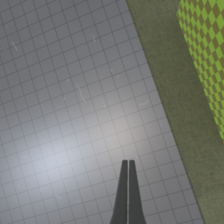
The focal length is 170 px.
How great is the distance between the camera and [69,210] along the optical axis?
6.20 inches

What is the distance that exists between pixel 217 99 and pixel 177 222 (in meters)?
0.669

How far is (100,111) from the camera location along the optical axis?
15.2 centimetres

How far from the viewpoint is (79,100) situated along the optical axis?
0.157 m

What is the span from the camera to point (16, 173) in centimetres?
17.0

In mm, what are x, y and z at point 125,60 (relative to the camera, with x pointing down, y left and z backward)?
(-45, -12, -148)

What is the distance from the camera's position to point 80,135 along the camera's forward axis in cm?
15.6

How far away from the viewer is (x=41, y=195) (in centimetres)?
16.4

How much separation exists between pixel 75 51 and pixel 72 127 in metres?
0.070

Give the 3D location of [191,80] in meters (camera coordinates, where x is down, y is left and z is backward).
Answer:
(-0.153, -0.390, -0.799)

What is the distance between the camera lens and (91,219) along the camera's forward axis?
15.3 centimetres

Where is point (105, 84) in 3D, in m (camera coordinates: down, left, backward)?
(-0.024, 0.006, -0.152)

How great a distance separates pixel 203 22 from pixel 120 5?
0.575 meters

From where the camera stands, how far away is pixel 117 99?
0.488ft

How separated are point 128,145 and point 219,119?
730 mm

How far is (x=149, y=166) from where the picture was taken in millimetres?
142
